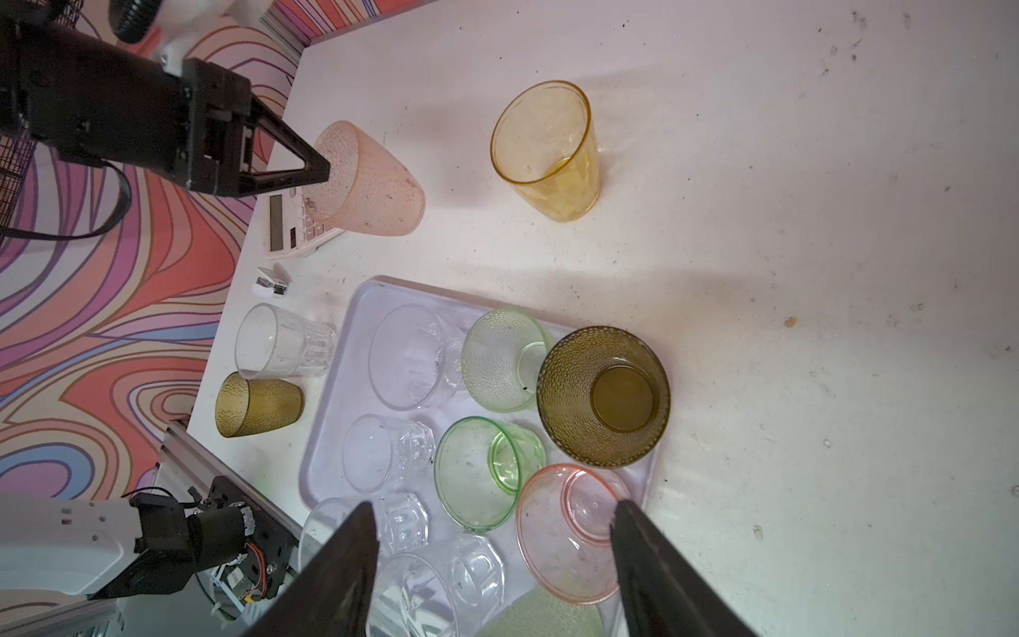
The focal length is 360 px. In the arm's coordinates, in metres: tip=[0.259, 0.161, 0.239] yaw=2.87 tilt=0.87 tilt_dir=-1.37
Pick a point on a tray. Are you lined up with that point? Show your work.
Tray: pixel (380, 295)
Going straight down, the gripper lands at: (592, 470)
Gap right in the image ≈ -0.269 m
Gap up in the image ≈ 0.173 m
Image right, in the arm's axes = (cos(yaw), sin(yaw)) = (cos(2.87), sin(2.87)) = (-0.963, 0.268)
Image up, in the arm's axes = (-sin(yaw), cos(yaw)) = (-0.268, -0.963)
Move = gap right × image right + gap up × image up = -0.269 × (-0.963, 0.268) + 0.173 × (-0.268, -0.963) = (0.213, -0.239) m
New position = tip + move = (0.259, 0.161) + (0.213, -0.239) = (0.472, -0.078) m
Length of the move = √(0.213² + (-0.239)²) = 0.320 m
Lined up (within 0.02 m)? 0.320 ≥ 0.02, so no
